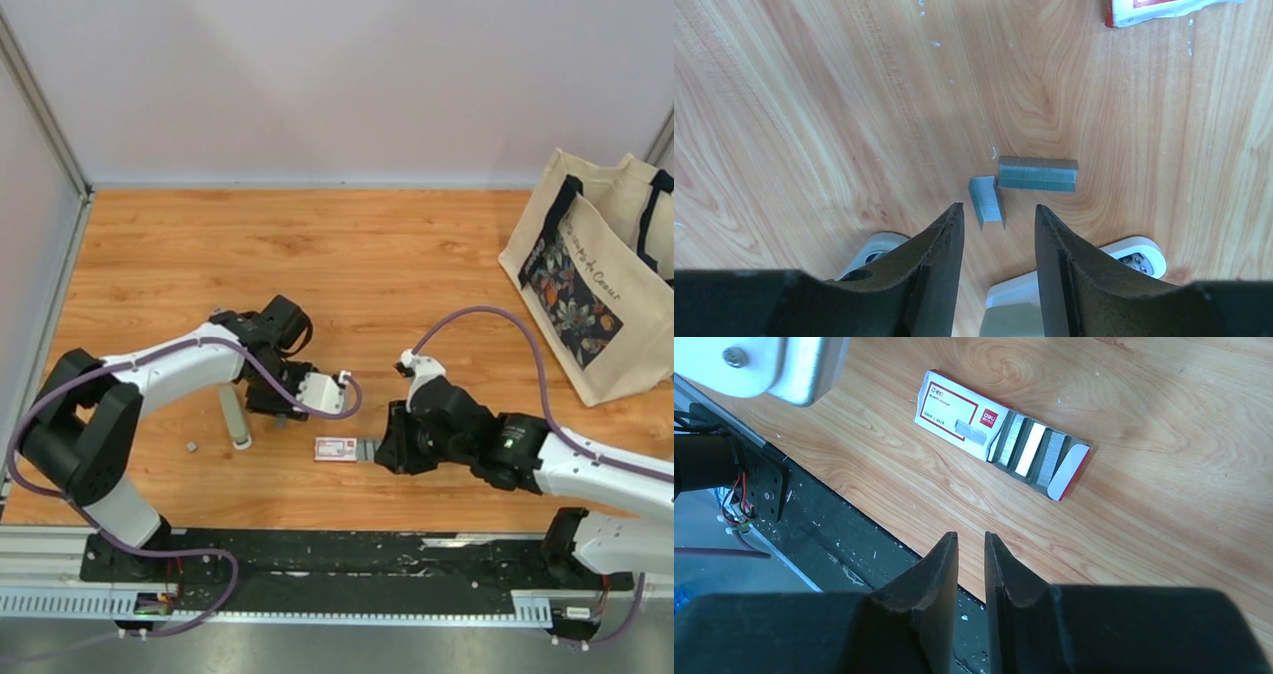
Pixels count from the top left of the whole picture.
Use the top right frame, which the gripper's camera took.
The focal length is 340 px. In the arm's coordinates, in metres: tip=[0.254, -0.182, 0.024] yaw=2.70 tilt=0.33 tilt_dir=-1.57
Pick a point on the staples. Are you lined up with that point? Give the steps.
Staples: at (1038, 174)
Where the gripper would land: (1004, 190)
Offset right in the picture ≈ 0.016 m
Offset up in the picture ≈ 0.013 m
Picture right, in the arm's axes = (cos(yaw), sin(yaw)) = (cos(2.70), sin(2.70)) = (-0.904, 0.427)
Picture up, in the arm's axes = (-sin(yaw), cos(yaw)) = (-0.427, -0.904)
Move = offset right × picture right + offset up × picture up = 0.016 × (-0.904, 0.427) + 0.013 × (-0.427, -0.904) = (-0.020, -0.005) m
Target = tip + move = (0.254, -0.182) + (-0.020, -0.005) = (0.234, -0.187) m
Length of the move = √((-0.020)² + (-0.005)²) = 0.021 m
Lined up (within 0.02 m)? 0.021 ≥ 0.02, so no
